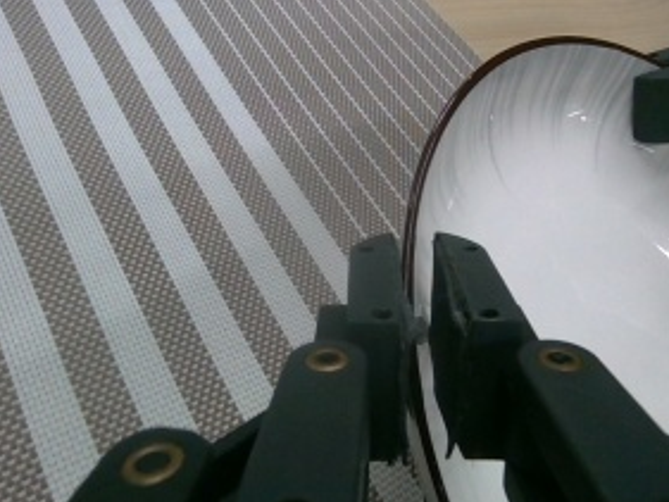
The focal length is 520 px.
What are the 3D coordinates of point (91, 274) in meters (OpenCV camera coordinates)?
(-0.071, 0.007, 0.155)

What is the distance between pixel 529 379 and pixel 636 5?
19.14 inches

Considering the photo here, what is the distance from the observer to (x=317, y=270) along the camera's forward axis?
178 millimetres

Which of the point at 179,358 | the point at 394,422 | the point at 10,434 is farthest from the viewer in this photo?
the point at 179,358

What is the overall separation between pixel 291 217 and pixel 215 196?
1.08 inches

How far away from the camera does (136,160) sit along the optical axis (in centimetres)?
18.2

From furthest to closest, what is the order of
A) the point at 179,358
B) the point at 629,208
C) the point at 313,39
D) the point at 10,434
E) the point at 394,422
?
the point at 313,39 → the point at 629,208 → the point at 179,358 → the point at 10,434 → the point at 394,422

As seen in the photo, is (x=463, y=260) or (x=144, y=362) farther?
(x=144, y=362)

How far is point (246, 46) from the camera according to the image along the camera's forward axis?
0.772 ft

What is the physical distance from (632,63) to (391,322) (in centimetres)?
14.2

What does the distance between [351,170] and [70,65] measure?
0.371 feet

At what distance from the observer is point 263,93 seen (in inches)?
8.66

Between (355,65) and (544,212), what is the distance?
12.8cm

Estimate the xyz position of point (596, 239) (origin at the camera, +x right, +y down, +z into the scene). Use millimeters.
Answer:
(93, -4, 176)

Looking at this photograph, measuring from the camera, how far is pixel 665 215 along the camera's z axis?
182 mm

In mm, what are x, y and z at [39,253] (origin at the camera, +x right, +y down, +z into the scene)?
(-85, 1, 154)

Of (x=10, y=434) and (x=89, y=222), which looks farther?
(x=89, y=222)

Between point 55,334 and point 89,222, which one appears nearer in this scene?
point 55,334

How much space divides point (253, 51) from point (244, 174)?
0.076 meters

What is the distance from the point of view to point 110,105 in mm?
193

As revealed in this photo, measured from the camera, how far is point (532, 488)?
0.066m

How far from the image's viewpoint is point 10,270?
0.489 ft

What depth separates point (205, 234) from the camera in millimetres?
173
